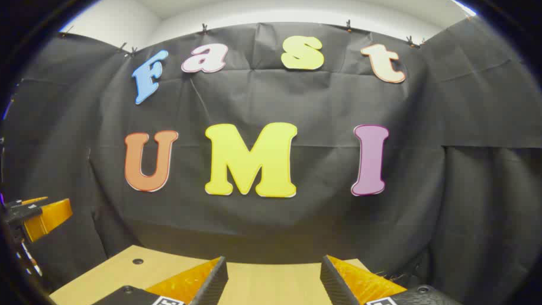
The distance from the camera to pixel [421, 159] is 715 mm.
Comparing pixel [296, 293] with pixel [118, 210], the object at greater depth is pixel [118, 210].
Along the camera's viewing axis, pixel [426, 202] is 656 mm out.
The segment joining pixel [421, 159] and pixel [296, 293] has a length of 873 mm.
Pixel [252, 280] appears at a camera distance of 585 mm.
